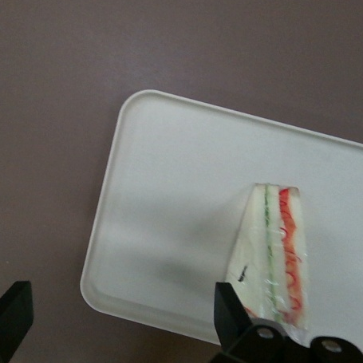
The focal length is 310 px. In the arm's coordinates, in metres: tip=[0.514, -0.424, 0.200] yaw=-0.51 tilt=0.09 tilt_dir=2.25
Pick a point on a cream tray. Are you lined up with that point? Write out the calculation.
Cream tray: pixel (163, 191)
Spot straight below the gripper: (151, 209)
Gap right in the picture ≈ 0.013 m
Gap up in the picture ≈ 0.021 m
Picture right, in the arm's axes = (cos(yaw), sin(yaw)) = (cos(-0.51), sin(-0.51)) = (0.873, -0.488)
Picture up, in the arm's axes = (-sin(yaw), cos(yaw)) = (0.488, 0.873)
Move = gap right × picture right + gap up × picture up = 0.013 × (0.873, -0.488) + 0.021 × (0.488, 0.873) = (0.022, 0.012) m
Target = tip + move = (0.514, -0.424) + (0.022, 0.012) = (0.536, -0.412) m
Distance to move = √(0.022² + 0.012²) = 0.025 m
Lined up (within 0.02 m)? 0.025 ≥ 0.02, so no
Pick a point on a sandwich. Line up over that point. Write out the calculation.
Sandwich: pixel (273, 246)
Spot straight below the gripper: (151, 209)
Gap right in the picture ≈ 0.123 m
Gap up in the picture ≈ -0.026 m
Picture right, in the arm's axes = (cos(yaw), sin(yaw)) = (cos(-0.51), sin(-0.51)) = (0.873, -0.488)
Picture up, in the arm's axes = (-sin(yaw), cos(yaw)) = (0.488, 0.873)
Move = gap right × picture right + gap up × picture up = 0.123 × (0.873, -0.488) + (-0.026) × (0.488, 0.873) = (0.095, -0.083) m
Target = tip + move = (0.514, -0.424) + (0.095, -0.083) = (0.609, -0.507) m
Distance to move = √(0.095² + (-0.083)²) = 0.126 m
Lined up already (within 0.02 m)? 0.126 ≥ 0.02, so no
